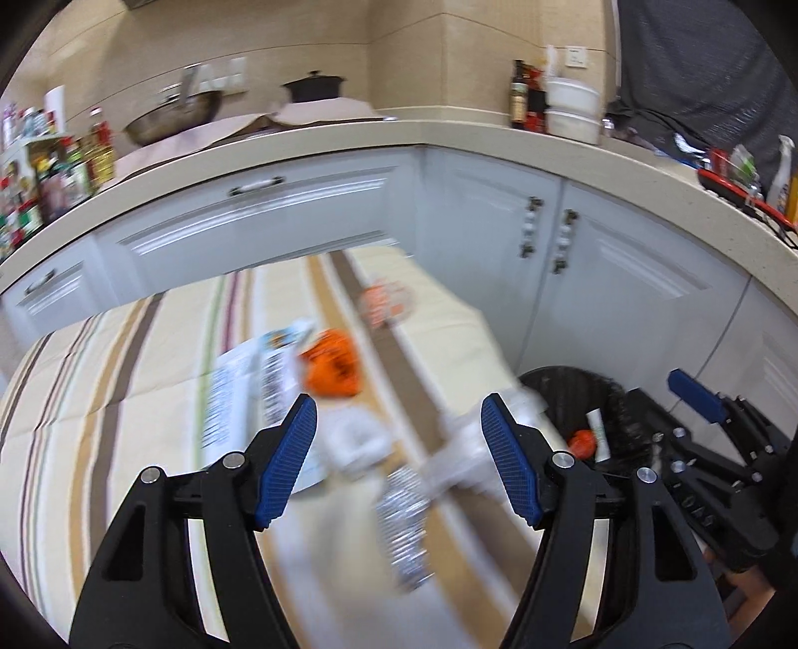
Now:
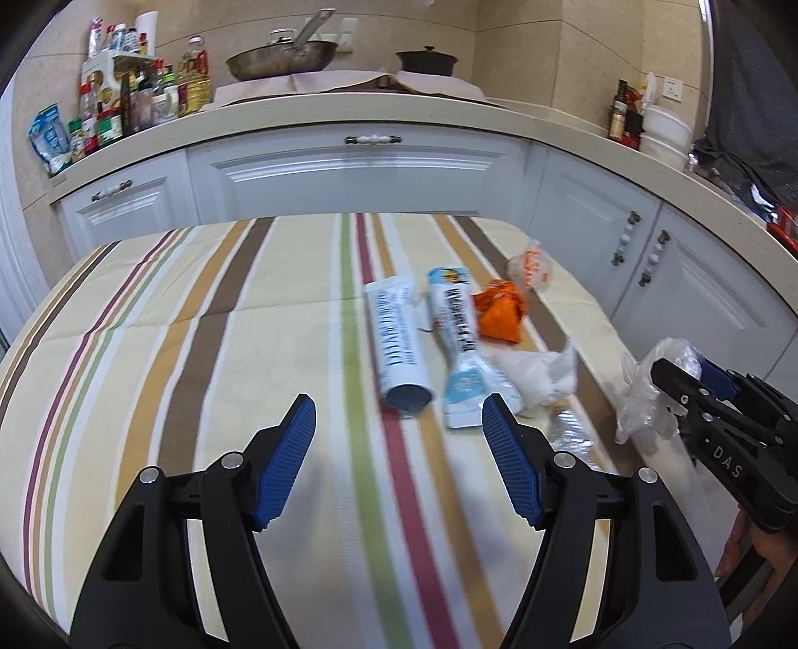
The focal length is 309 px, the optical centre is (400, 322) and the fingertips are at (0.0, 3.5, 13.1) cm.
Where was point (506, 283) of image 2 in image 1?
[328, 337]
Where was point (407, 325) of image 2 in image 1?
[233, 400]
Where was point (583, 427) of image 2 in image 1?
[419, 484]
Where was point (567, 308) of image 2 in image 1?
[428, 337]
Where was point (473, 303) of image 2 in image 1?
[304, 362]
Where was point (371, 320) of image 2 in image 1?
[211, 397]
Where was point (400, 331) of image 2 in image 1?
[225, 407]
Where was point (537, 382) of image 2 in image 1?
[334, 451]
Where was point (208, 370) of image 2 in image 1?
[109, 455]
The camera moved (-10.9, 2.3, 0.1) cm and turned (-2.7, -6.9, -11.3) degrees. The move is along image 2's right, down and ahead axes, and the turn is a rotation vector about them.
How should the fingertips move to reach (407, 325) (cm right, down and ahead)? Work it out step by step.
Match in image 1: (233, 400)
Lens distortion: too large to triangulate
Estimated depth ≈ 20.4 cm
Right of the camera = (x - centre x) · depth / focal length = (407 - 400) · 20.4 / 309 = 0.5 cm
Down from the camera = (y - centre y) · depth / focal length = (325 - 322) · 20.4 / 309 = 0.2 cm
Offset = (right, down, depth) - fingertips = (0.5, 0.2, 20.4) - (0.0, 3.5, 13.1) = (0.5, -3.3, 7.3) cm
Would closing now pinch that exact spot? no
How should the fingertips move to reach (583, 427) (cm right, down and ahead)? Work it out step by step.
Match in image 1: (419, 484)
Lens distortion: too large to triangulate
Estimated depth ≈ 15.8 cm
Right of the camera ≈ 11.3 cm
Down from the camera ≈ 6.5 cm
Offset = (right, down, depth) - fingertips = (11.3, 6.5, 15.8) - (0.0, 3.5, 13.1) = (11.3, 3.0, 2.7) cm
Would closing now pinch that exact spot? no
